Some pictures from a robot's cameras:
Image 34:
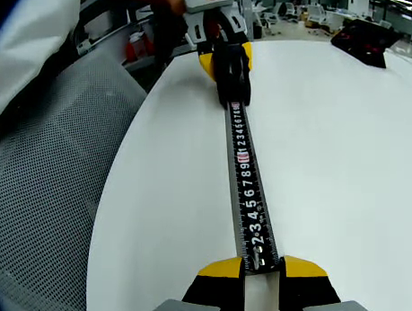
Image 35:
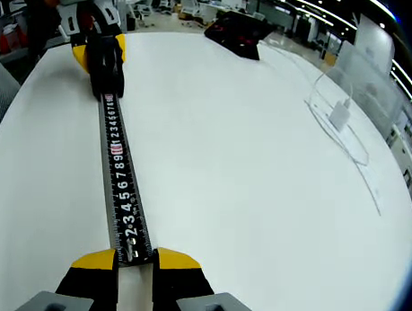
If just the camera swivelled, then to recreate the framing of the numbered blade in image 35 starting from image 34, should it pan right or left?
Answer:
right
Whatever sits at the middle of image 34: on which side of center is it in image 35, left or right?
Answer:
left
